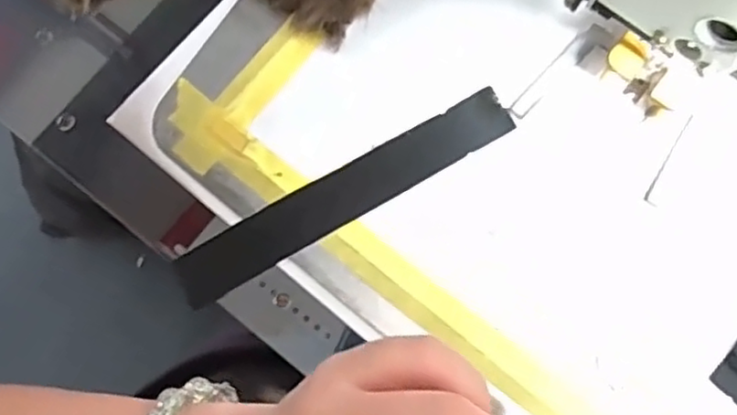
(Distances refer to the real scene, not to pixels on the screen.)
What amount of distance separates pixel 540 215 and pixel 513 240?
21mm

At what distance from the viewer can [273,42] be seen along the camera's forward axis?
15.19 inches

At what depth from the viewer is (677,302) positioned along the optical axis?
0.358 metres

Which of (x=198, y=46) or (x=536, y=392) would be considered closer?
(x=536, y=392)

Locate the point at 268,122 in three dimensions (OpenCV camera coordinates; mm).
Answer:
(-57, -48, 379)

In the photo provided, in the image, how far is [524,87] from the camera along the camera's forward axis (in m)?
0.383

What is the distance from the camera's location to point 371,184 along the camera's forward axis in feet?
1.211

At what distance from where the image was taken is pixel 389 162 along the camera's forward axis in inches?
14.69

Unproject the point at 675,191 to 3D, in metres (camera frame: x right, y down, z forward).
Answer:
(0.169, -0.009, 0.369)

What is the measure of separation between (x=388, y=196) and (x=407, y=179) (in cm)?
1.4

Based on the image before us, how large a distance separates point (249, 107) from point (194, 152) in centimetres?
4.0

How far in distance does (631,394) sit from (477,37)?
8.41 inches

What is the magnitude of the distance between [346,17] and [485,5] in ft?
0.275

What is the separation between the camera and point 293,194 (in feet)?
1.211

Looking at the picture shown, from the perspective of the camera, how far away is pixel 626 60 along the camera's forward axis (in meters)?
0.367

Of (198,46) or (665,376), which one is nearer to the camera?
(665,376)

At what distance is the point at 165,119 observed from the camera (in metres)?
0.376

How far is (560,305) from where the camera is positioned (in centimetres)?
35.5

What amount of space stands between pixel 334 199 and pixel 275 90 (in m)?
0.074

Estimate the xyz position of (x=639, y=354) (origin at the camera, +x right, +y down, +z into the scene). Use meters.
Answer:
(0.143, 0.077, 0.353)
